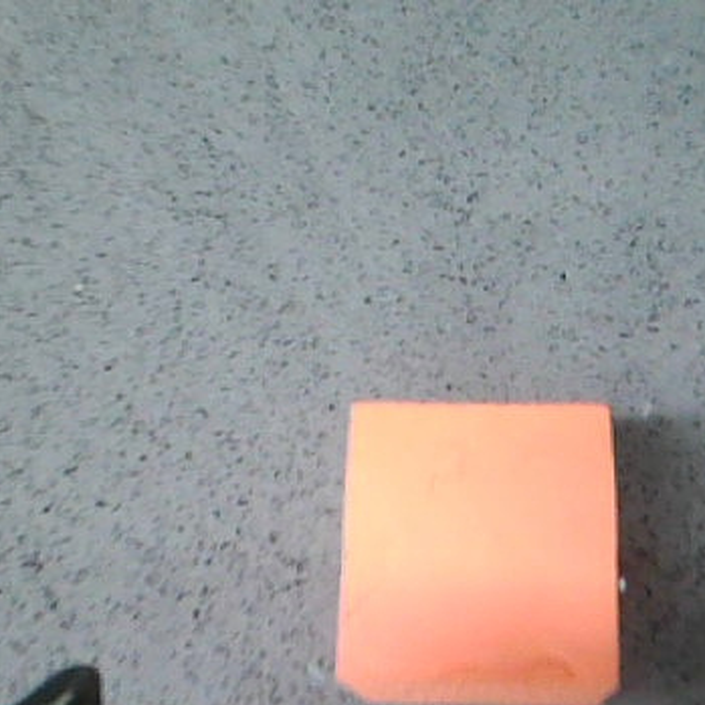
> The orange cube width? No need to be exact. Spell it out.
six centimetres
